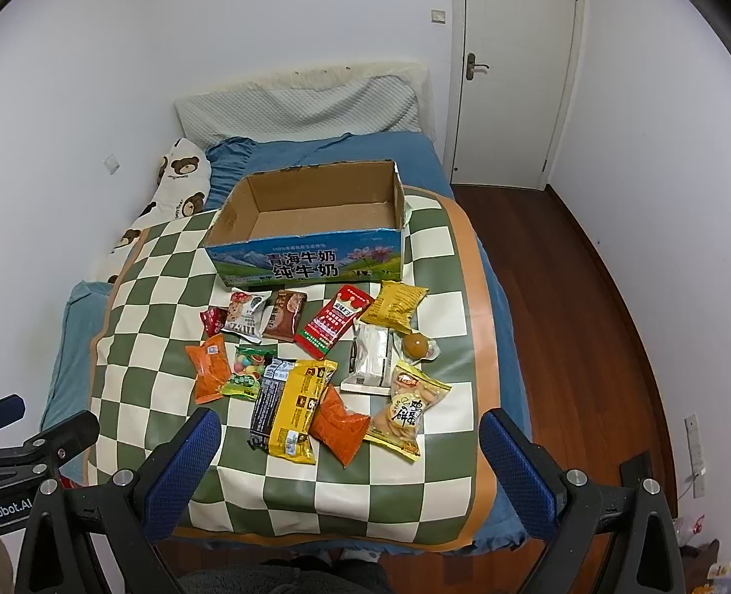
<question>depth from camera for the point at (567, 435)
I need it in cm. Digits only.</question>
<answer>99.8</answer>
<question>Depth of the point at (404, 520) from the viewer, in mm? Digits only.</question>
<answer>330</answer>
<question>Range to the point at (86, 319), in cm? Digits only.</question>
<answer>74.9</answer>
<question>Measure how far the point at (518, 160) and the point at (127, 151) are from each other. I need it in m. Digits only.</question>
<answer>2.318</answer>
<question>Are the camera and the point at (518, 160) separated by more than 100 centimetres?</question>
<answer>Yes.</answer>
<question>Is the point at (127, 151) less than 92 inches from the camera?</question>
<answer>Yes.</answer>
